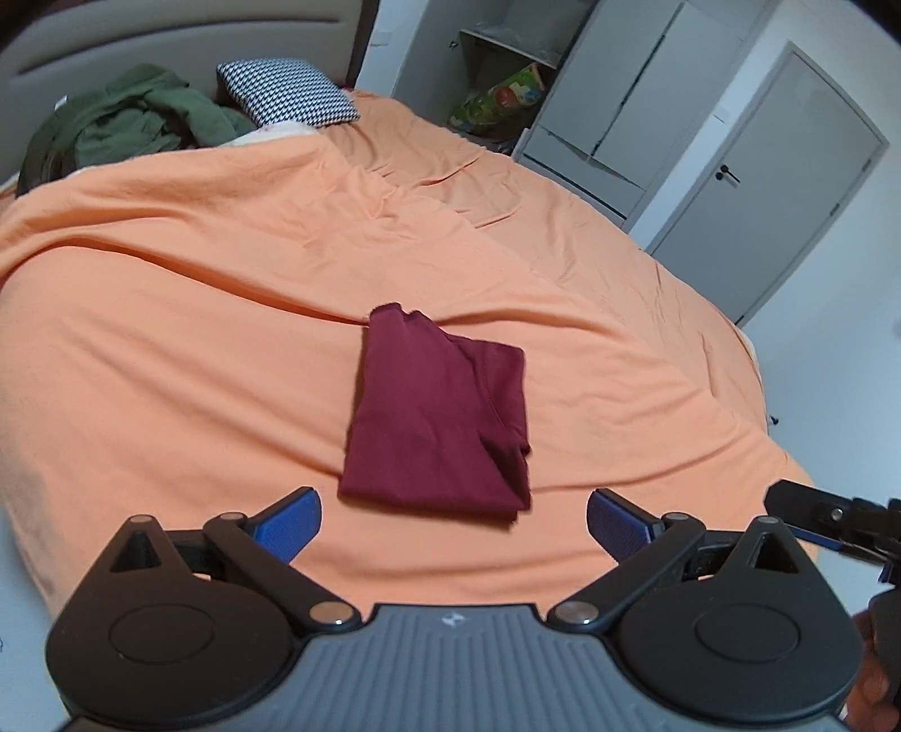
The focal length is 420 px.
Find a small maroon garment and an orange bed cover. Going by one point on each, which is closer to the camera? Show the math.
Small maroon garment: pixel (440, 416), depth ≈ 46.6 cm
Orange bed cover: pixel (168, 349), depth ≈ 32.6 cm
Depths: 32.6 < 46.6
Answer: orange bed cover
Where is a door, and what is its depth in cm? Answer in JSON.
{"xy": [766, 186], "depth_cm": 184.9}
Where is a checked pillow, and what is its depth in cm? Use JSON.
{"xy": [287, 98], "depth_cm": 101.0}
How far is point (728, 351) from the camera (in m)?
1.25
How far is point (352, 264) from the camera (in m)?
0.60
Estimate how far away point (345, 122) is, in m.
1.22
